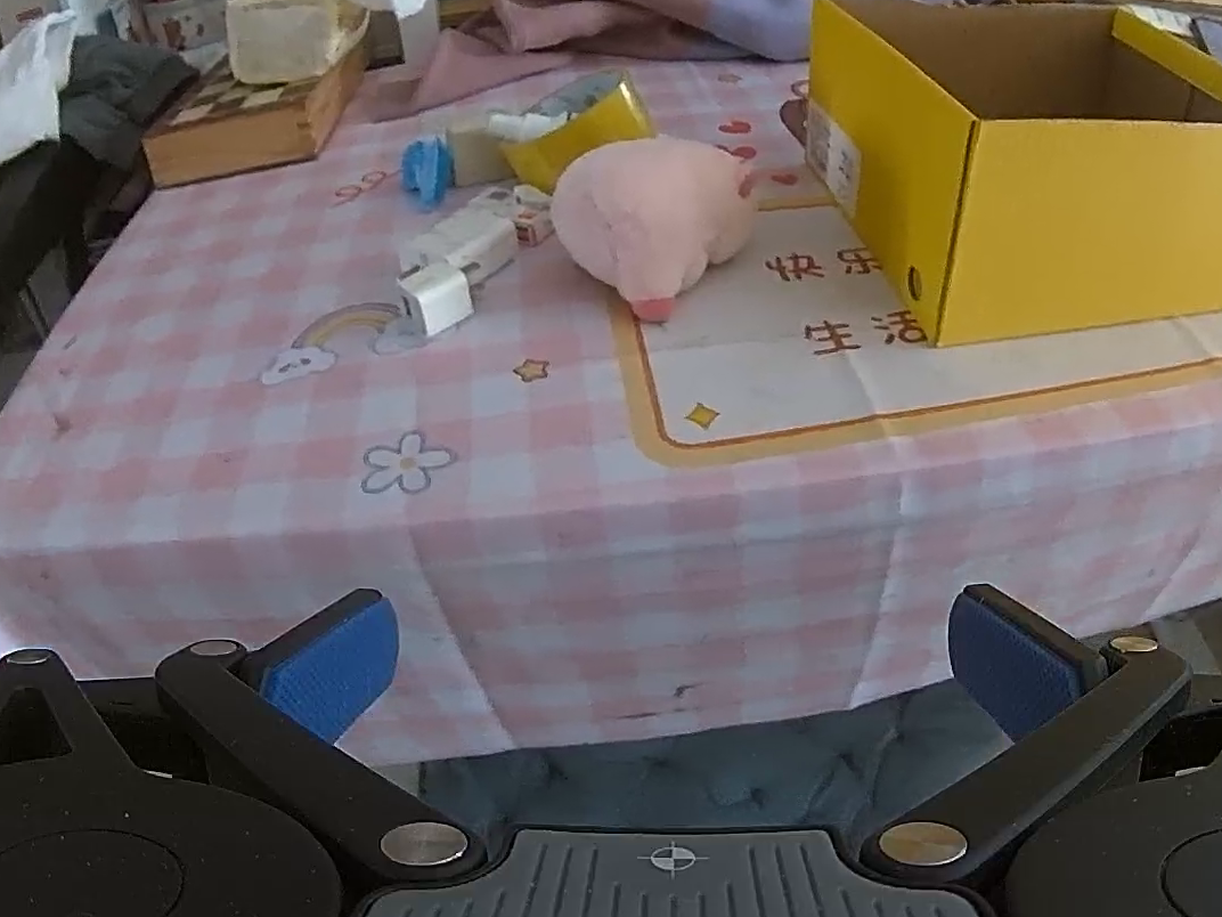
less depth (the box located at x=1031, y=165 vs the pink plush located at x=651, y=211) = box
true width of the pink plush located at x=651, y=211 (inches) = 4
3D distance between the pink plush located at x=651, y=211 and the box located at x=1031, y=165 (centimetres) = 17
